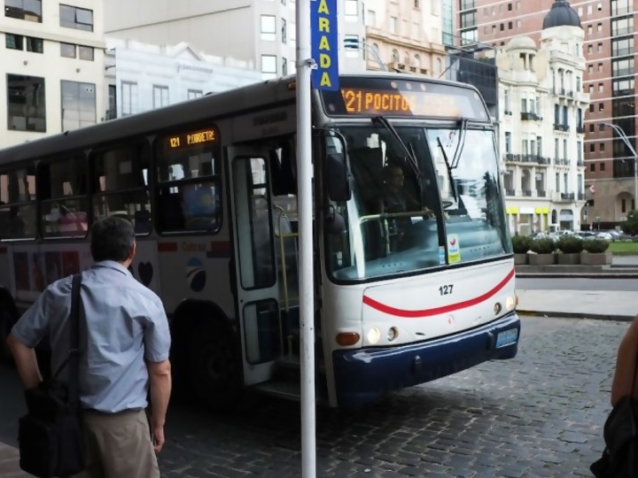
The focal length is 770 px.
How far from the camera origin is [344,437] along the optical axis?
7067 mm

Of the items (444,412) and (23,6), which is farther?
(23,6)

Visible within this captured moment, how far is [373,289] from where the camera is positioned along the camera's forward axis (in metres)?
6.56

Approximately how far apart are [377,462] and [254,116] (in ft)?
10.9

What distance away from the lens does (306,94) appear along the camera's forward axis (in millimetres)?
4727

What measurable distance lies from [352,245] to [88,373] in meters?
3.21

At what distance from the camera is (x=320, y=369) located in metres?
6.62

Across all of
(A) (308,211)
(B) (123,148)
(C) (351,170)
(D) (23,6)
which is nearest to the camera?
(A) (308,211)

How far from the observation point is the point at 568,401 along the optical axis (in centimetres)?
792

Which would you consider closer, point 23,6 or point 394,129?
point 394,129

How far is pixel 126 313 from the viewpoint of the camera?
3.70 m

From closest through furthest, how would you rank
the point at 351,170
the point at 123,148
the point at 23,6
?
the point at 351,170
the point at 123,148
the point at 23,6

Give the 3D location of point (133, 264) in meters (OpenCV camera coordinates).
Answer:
(-2.15, 0.29, 9.04)

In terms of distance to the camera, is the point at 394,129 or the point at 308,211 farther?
the point at 394,129

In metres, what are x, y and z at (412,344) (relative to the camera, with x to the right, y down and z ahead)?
(0.81, 0.92, 6.71)

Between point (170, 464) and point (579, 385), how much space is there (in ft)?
15.3

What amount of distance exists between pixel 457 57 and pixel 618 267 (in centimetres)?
5097

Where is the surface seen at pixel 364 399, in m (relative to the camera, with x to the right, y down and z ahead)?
(0.38, 1.34, 6.45)

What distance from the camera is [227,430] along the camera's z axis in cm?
757

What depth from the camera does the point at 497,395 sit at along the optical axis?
835 centimetres

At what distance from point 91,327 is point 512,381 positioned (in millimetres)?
6398

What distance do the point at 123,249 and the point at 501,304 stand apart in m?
4.87

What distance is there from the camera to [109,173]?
30.5 feet
